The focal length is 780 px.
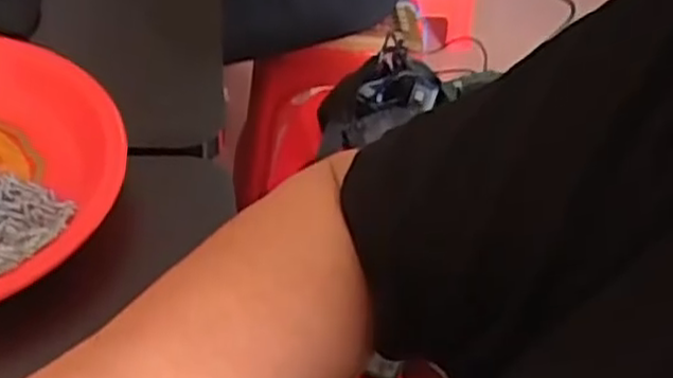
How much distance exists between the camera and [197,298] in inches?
11.04

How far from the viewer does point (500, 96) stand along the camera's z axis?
0.291 metres

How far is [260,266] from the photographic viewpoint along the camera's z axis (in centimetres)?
29.9

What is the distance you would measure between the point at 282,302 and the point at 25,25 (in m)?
0.342

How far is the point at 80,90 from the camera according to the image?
45.4 cm

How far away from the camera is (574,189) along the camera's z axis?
24.8cm

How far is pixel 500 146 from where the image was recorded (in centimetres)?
28.3

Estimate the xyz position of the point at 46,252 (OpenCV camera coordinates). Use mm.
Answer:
(-138, 30, 359)

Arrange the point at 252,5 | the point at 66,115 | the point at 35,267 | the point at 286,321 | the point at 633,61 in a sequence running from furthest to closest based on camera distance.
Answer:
1. the point at 252,5
2. the point at 66,115
3. the point at 35,267
4. the point at 286,321
5. the point at 633,61

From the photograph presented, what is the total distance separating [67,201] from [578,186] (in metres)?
0.272

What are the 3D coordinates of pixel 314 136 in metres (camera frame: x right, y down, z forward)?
(-0.031, -0.068, 1.035)

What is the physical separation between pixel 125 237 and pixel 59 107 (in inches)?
4.36

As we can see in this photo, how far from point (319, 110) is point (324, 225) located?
704mm

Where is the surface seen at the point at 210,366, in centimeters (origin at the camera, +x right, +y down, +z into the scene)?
(-4.3, 6.1, 26.1)

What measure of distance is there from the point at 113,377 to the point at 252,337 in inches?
2.30

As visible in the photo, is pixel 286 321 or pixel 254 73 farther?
pixel 254 73

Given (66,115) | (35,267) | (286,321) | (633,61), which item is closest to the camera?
(633,61)

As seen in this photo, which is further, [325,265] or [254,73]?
[254,73]

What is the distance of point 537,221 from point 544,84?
48mm

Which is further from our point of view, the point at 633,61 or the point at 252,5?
the point at 252,5

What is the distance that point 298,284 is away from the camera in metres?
0.302

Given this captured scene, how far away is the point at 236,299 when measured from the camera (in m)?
0.285

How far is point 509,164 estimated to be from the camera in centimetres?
27.8
